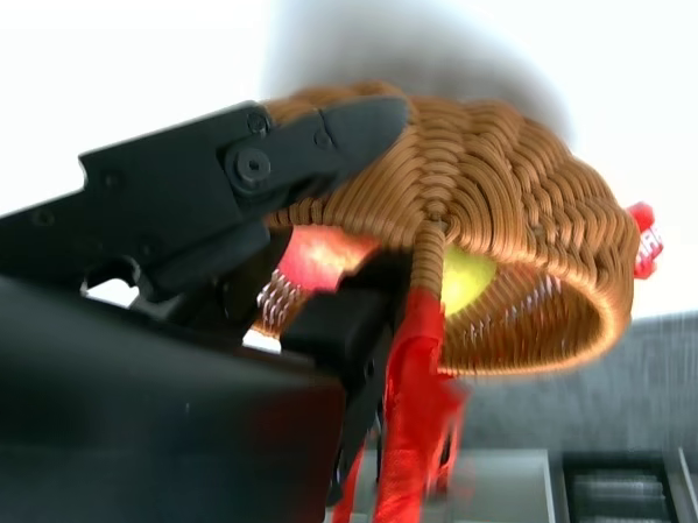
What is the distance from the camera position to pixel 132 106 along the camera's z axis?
244 mm

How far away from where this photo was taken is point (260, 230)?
88mm

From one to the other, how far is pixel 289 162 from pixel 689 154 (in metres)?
0.212

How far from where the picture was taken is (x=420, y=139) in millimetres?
126

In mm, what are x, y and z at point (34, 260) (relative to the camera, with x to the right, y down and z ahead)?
(-45, 0, 65)

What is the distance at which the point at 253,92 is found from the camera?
22.6cm

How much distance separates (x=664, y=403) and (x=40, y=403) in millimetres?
1746

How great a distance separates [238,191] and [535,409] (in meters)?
1.751

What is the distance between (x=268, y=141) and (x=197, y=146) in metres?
0.014

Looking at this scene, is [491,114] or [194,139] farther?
[491,114]

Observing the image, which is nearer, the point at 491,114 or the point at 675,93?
the point at 491,114

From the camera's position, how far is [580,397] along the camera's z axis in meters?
1.471

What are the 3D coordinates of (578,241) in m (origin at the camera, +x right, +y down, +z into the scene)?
(0.068, -0.006, 0.136)

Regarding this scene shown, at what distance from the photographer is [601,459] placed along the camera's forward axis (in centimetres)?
183.9

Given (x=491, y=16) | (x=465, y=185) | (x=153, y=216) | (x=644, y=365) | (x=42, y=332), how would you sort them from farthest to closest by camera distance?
(x=644, y=365)
(x=491, y=16)
(x=465, y=185)
(x=153, y=216)
(x=42, y=332)

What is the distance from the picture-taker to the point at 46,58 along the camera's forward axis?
225mm

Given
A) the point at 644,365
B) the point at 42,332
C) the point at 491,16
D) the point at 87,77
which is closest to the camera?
the point at 42,332

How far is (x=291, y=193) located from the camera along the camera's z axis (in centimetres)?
9.3

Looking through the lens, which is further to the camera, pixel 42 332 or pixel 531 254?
pixel 531 254

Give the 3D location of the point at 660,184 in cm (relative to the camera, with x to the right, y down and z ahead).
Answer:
(15.6, -3.9, 22.8)

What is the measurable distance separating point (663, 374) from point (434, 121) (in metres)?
1.474

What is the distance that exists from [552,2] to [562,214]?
93mm

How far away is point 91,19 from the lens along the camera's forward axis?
0.674ft
